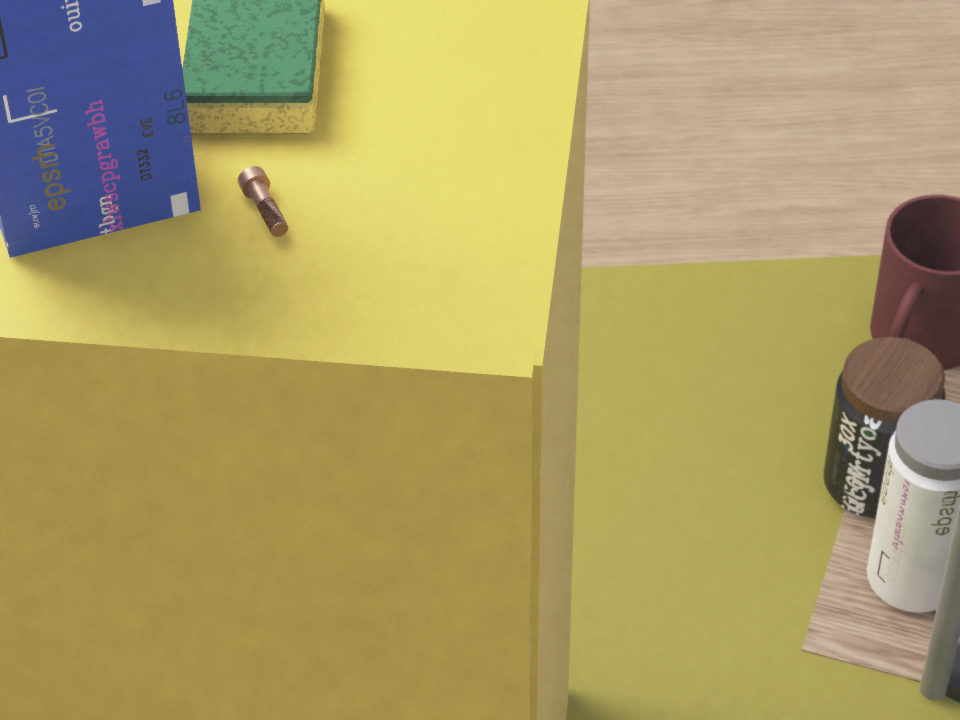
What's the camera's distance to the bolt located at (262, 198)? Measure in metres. 1.00 m
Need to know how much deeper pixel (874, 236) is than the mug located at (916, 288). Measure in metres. 1.14 m
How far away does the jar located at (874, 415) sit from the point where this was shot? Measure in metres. 1.55 m
